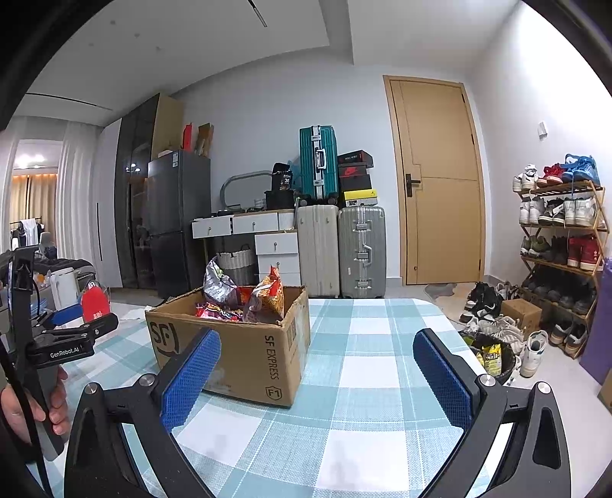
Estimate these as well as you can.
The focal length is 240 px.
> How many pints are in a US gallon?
Eight pints
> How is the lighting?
Bright and fairly even
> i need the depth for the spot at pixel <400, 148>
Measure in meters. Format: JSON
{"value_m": 2.27}
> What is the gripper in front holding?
It isn't holding anything; its jaws are open and empty.
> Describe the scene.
A wide-angle view shows a room with white walls and a table covered by a checked cloth, with an open cardboard box of shiny packages on it. Behind it are suitcases, a white desk, a dark fridge and a wooden door. Shoes fill a rack on the right, and a hand holds another gripper device on the left.
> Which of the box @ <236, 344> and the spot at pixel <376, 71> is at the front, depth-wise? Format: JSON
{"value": "box @ <236, 344>"}
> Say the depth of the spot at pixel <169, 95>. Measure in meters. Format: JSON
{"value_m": 2.33}
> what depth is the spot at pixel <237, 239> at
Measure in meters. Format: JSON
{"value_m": 2.29}
